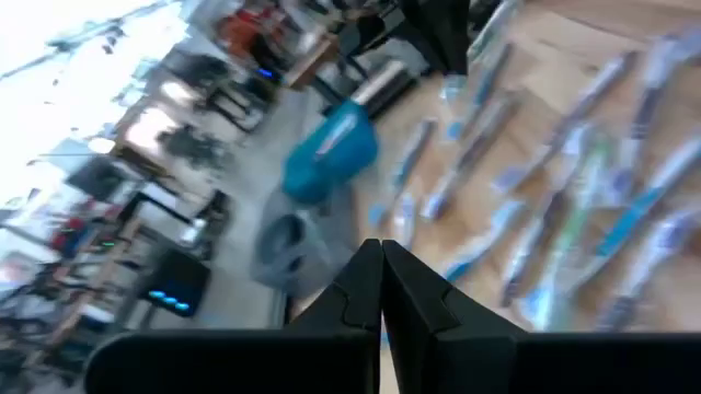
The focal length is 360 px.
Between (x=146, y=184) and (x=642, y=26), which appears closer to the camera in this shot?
(x=642, y=26)

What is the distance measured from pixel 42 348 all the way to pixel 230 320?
153.2 centimetres

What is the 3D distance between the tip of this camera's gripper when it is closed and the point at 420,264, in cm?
2.4

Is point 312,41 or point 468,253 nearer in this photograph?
point 468,253

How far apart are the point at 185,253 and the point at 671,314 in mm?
3670

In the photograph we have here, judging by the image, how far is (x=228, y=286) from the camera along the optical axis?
3167mm

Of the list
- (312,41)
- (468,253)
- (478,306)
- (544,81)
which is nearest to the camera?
(478,306)

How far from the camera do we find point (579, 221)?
0.270 metres

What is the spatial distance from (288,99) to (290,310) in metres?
4.778

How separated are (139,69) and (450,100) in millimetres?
4410

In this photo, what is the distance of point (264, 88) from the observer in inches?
184.36

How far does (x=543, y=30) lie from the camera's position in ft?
1.539

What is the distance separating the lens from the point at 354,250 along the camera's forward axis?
47.1cm

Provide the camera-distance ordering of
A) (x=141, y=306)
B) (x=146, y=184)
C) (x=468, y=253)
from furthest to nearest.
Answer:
(x=146, y=184) → (x=141, y=306) → (x=468, y=253)

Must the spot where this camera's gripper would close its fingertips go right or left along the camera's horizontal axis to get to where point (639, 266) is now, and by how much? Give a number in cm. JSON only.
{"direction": "right", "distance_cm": 17.9}

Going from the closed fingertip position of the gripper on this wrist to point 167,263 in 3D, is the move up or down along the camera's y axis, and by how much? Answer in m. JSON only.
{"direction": "down", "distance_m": 0.555}

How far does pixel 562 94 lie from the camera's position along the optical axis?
37.4 cm

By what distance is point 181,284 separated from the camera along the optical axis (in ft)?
10.466

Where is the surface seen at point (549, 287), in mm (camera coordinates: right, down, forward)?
(138, 61, 247)

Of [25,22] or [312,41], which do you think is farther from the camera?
[25,22]

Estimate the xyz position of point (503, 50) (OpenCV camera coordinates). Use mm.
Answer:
(216, -214, 506)

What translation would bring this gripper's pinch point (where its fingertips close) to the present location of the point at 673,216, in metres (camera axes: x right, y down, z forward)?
(0.201, -0.008, 0.121)

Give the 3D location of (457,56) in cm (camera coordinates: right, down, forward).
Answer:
(9.5, -13.1, 32.3)

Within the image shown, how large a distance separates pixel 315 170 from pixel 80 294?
336.1cm

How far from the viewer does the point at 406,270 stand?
0.272ft

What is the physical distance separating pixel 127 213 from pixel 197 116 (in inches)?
57.59

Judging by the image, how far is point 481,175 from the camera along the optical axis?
0.392 meters
